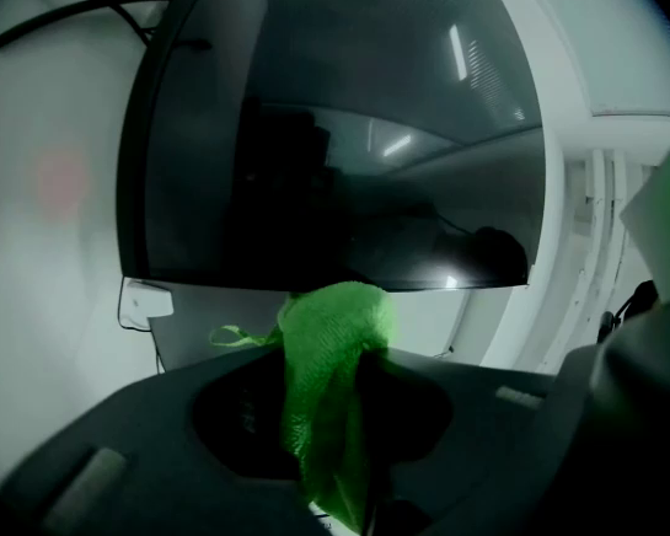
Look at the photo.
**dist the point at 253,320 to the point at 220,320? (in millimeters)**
43 millimeters

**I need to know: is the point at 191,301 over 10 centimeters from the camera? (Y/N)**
Y

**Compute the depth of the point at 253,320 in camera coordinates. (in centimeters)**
22.3 centimeters

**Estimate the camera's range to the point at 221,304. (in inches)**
8.0 inches

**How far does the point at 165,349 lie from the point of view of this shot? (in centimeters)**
19.7 centimeters

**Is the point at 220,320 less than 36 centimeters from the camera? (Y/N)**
Y

